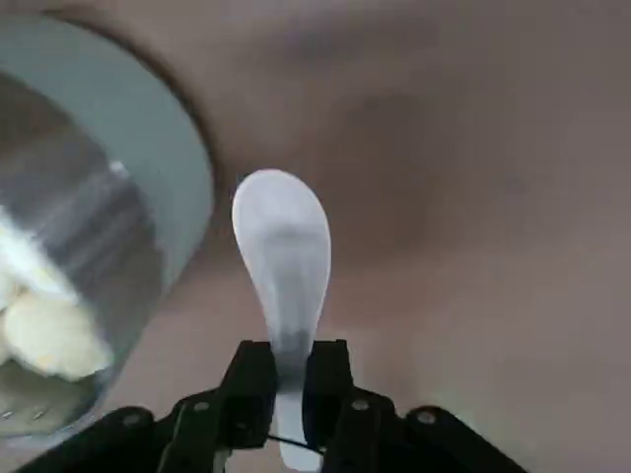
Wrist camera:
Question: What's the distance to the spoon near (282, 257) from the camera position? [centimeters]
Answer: About 14.4 cm

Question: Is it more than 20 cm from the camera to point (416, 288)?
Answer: Yes

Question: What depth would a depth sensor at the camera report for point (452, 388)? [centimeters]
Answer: About 52.6 cm

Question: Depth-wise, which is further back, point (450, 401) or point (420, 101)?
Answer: Point (450, 401)

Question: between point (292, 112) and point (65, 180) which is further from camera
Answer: Point (292, 112)

